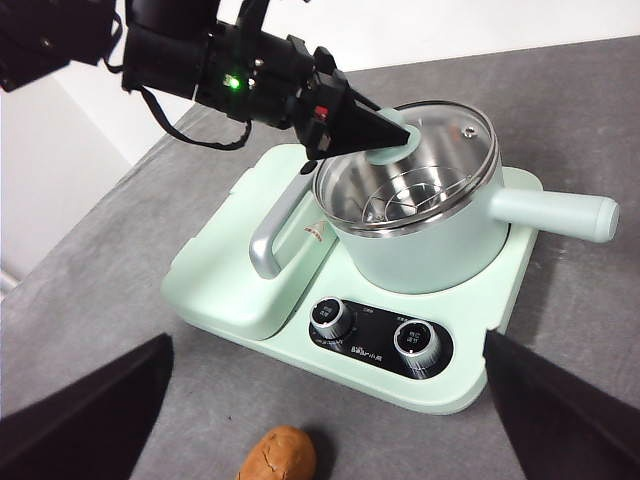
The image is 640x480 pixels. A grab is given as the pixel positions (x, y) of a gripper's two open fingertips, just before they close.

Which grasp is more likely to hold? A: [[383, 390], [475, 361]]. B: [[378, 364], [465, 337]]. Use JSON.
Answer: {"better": "B", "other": "misses"}

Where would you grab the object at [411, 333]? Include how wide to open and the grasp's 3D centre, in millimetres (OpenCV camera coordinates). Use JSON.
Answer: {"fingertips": [[388, 362], [450, 331]], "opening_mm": 55, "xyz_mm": [72, 86, 357]}

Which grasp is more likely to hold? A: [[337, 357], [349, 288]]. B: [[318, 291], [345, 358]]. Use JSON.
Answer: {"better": "B", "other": "blocked"}

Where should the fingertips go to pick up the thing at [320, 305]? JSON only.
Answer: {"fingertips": [[307, 303], [362, 341]]}

